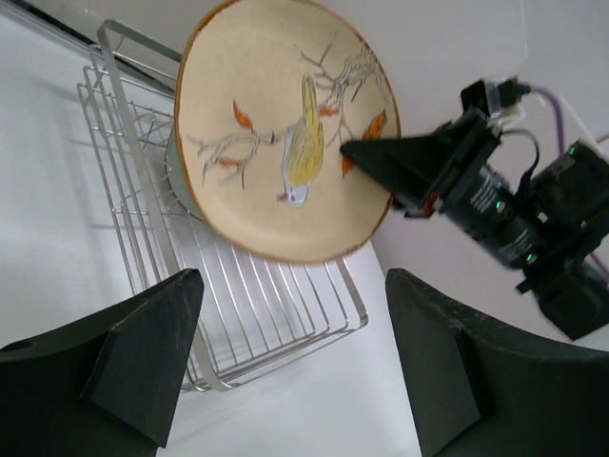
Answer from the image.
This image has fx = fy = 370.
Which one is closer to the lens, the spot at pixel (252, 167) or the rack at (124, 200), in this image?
The spot at pixel (252, 167).
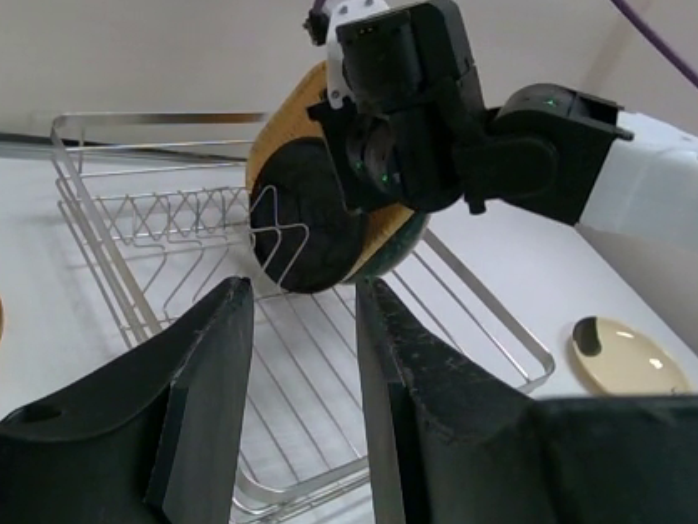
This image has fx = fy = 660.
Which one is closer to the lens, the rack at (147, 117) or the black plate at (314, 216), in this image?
The black plate.
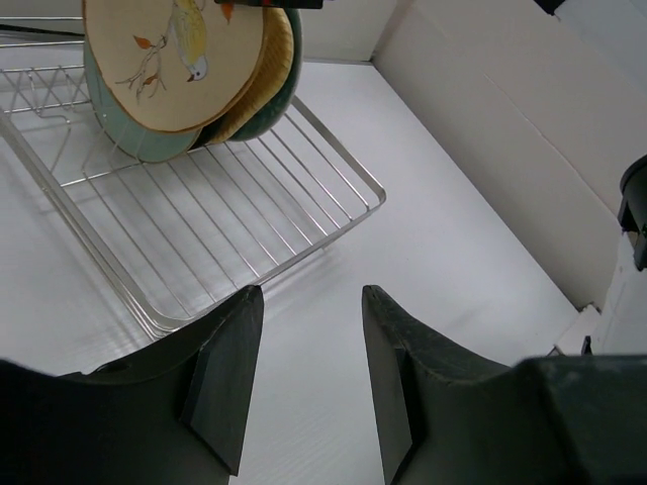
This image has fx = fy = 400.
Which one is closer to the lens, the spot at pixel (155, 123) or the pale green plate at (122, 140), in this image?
The spot at pixel (155, 123).
